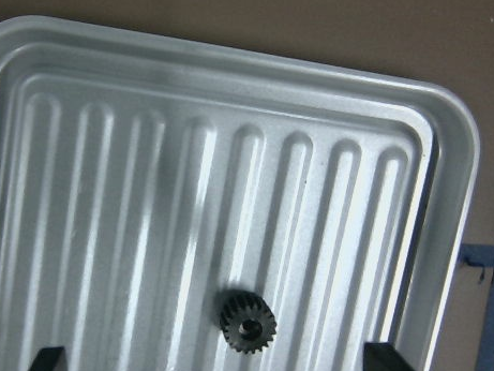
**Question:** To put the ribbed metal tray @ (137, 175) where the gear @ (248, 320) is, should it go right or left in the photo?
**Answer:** right

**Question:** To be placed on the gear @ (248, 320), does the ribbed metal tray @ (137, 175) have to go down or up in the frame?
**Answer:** down

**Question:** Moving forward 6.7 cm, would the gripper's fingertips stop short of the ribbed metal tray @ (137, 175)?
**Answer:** no

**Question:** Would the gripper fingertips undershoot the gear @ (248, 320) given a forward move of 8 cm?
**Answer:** no

